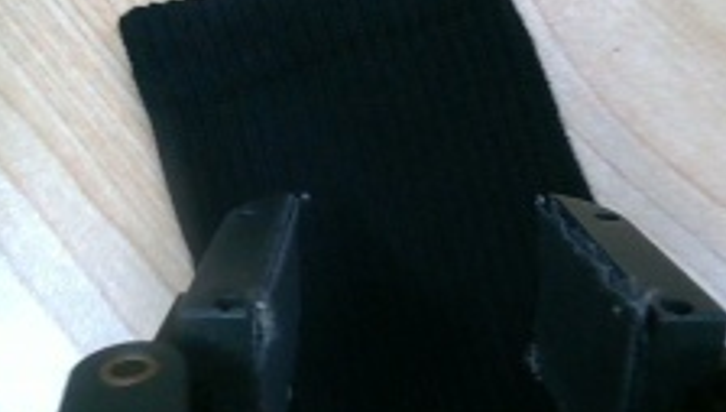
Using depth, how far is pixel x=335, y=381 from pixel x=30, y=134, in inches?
around 3in
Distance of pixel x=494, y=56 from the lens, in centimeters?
around 13cm
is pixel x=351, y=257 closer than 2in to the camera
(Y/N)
N
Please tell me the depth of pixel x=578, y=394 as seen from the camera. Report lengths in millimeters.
around 83mm
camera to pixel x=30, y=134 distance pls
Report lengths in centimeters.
around 13cm
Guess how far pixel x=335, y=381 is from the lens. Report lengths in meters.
around 0.10m
